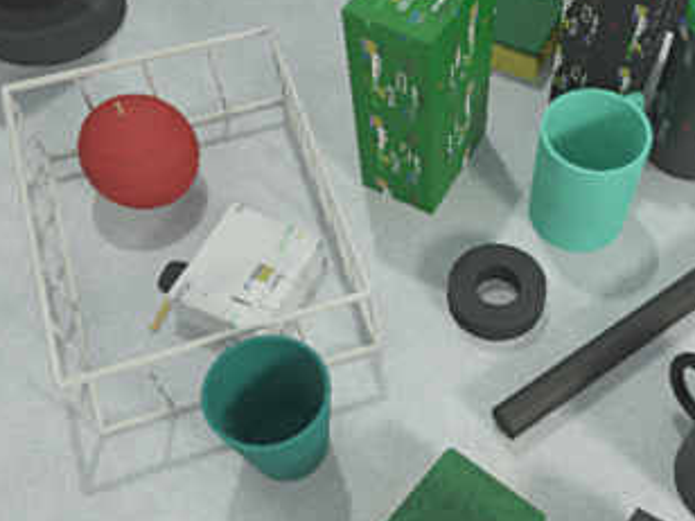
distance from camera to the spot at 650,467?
20.0 inches

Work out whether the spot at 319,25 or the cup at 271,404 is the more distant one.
the spot at 319,25

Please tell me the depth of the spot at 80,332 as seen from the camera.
23.5 inches

